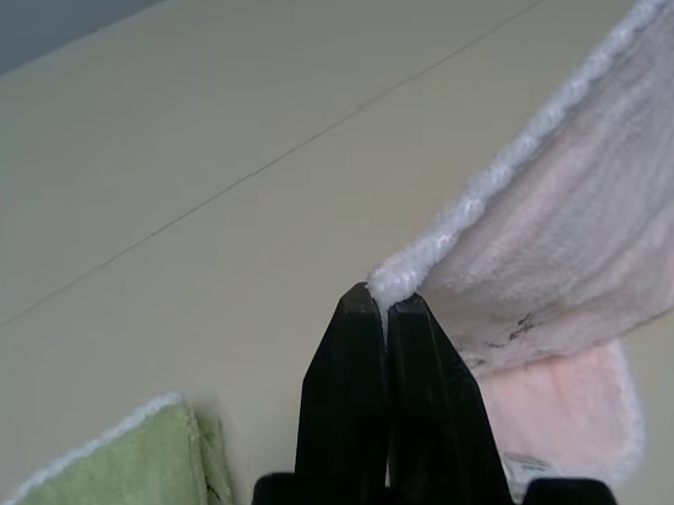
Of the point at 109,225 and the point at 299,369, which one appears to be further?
the point at 109,225

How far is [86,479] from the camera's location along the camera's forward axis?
0.225m

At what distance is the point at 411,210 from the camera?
1.171 ft

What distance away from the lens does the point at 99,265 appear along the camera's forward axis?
393mm

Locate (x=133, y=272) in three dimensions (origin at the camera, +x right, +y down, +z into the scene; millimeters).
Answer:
(-159, 16, 379)

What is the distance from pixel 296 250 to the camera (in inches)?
14.06

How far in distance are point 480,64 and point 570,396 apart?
335 millimetres

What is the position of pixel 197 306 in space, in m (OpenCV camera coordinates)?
(-0.098, 0.038, 0.342)

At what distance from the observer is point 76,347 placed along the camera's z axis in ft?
1.121

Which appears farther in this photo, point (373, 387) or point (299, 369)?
point (299, 369)

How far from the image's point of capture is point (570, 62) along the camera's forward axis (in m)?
0.434

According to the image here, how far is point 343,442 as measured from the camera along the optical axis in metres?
0.073

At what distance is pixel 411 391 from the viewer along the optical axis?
8.0 centimetres

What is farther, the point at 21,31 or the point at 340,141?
the point at 21,31

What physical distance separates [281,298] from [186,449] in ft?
0.417

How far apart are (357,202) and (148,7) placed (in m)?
0.614

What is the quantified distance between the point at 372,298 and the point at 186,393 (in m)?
0.229

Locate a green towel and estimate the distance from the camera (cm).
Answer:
[125,479], 21.9 cm
